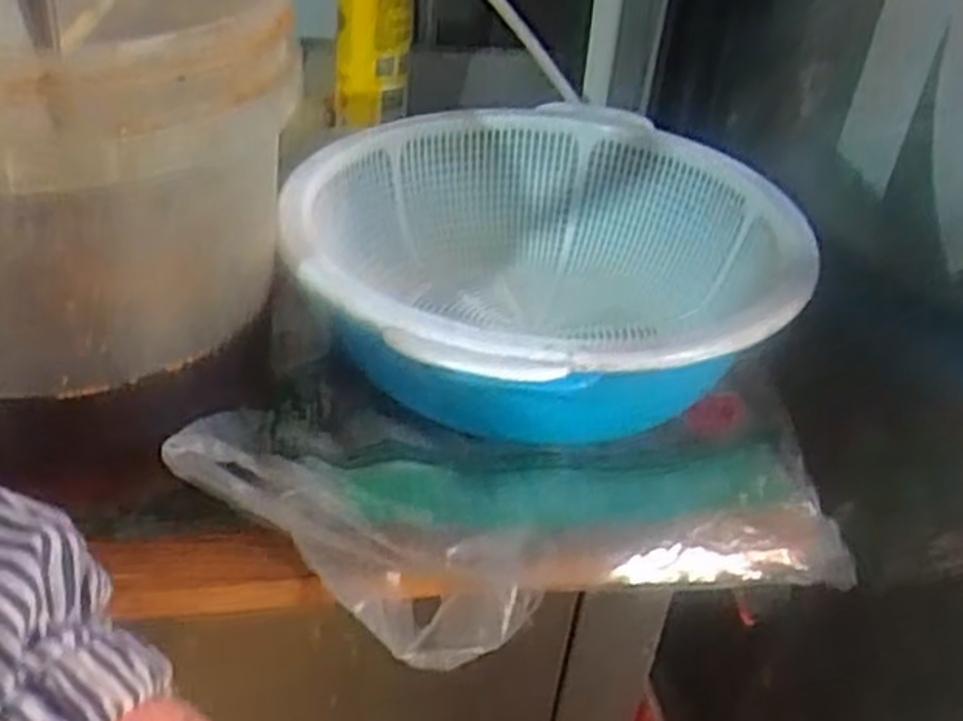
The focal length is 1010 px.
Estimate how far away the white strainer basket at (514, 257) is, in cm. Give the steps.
Opposite edges: (281, 257), (808, 220)
Actual size: about 25.9 cm
Apparent size = sqrt((808 - 281)^2 + (257 - 220)^2) = 528 px
Depth = focal length * actual size / apparent size = 1010 * 25.9 / 528 = 49.5 cm
